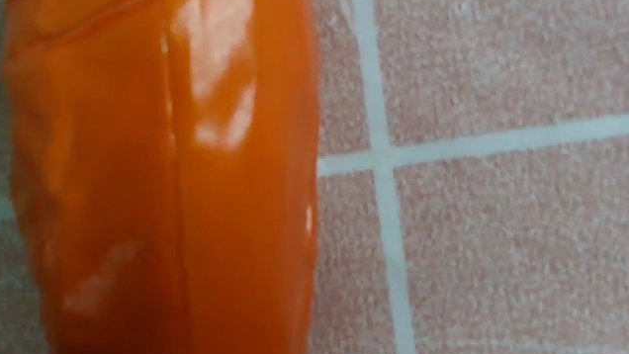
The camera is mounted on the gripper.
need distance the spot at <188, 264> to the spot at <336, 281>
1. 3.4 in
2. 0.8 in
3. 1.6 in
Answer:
3. 1.6 in
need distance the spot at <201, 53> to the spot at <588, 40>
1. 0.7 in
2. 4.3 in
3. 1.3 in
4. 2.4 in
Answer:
4. 2.4 in
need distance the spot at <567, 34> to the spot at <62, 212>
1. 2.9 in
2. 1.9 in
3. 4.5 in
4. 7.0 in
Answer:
1. 2.9 in
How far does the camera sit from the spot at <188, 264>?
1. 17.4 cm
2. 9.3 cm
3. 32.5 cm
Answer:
2. 9.3 cm
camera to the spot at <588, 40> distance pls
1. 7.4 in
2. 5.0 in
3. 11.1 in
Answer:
2. 5.0 in
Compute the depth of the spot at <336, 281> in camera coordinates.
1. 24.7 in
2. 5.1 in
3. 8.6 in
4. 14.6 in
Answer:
2. 5.1 in
